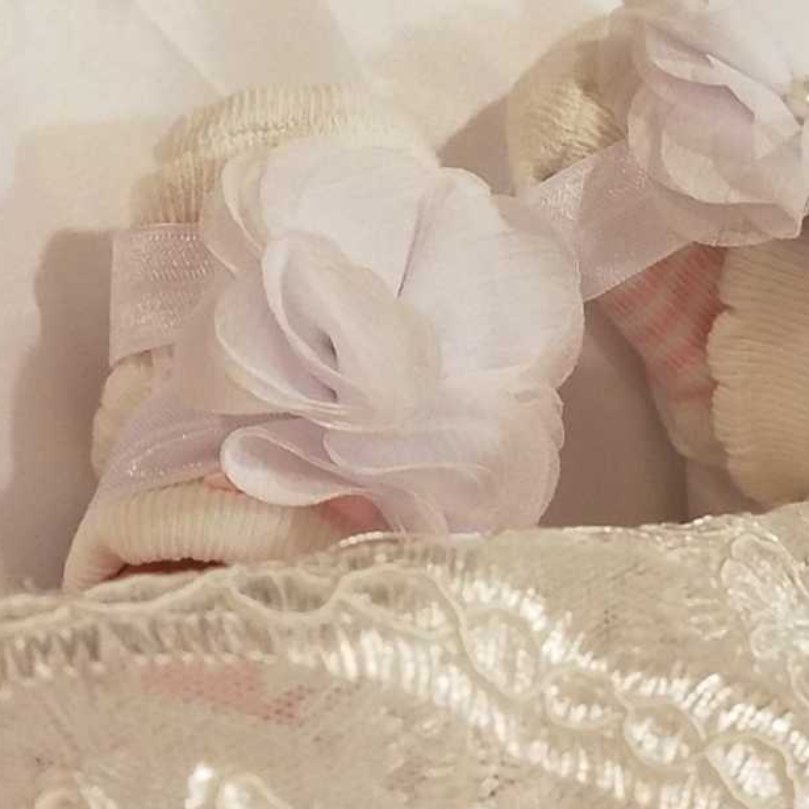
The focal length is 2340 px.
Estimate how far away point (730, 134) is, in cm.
26.2
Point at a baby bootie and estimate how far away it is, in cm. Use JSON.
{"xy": [760, 172], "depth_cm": 25.9}
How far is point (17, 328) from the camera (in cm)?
26.0
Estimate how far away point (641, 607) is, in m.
0.215
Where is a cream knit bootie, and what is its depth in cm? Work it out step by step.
Position in the image: (136, 376)
Endpoints: (159, 562), (282, 92)
Size in pixels = sqrt((282 - 159)^2 + (562 - 92)^2) = 486 px
True size: about 5.2 cm
Distance = focal length * true size / size in pixels = 2340 * 5.2 / 486 = 25.0 cm
